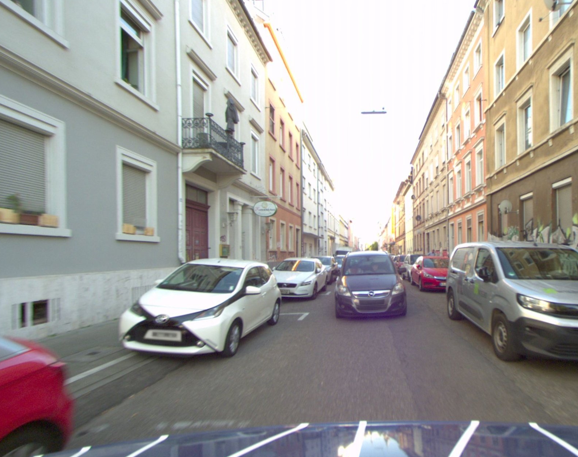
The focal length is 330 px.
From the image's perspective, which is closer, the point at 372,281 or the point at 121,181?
the point at 372,281

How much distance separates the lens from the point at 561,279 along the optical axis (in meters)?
5.01

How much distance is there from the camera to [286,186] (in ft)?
75.7

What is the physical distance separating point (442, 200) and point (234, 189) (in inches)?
754

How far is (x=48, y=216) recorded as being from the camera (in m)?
7.14

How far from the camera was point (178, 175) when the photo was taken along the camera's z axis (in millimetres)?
10866

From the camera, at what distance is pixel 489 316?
446cm

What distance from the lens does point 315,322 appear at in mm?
8187

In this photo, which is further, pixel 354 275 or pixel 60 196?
pixel 354 275

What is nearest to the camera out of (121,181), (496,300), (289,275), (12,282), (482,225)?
(496,300)

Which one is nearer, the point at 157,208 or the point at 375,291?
the point at 375,291

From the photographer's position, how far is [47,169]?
720cm

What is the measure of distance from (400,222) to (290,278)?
192ft

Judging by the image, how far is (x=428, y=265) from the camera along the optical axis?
1322 centimetres

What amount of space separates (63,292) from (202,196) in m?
6.78

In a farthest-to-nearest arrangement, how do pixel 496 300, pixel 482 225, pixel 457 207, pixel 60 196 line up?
pixel 457 207 → pixel 482 225 → pixel 60 196 → pixel 496 300

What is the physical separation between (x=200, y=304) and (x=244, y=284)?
0.99 metres

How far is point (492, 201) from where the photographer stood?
15115mm

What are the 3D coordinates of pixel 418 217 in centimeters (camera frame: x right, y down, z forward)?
(1573, -138, 3795)

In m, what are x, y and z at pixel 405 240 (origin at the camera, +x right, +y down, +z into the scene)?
(21.46, 2.17, 57.74)

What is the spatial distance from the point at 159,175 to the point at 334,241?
4383cm

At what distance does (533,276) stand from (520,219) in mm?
8280

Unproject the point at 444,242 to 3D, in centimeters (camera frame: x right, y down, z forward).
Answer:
(1318, 112, 2599)
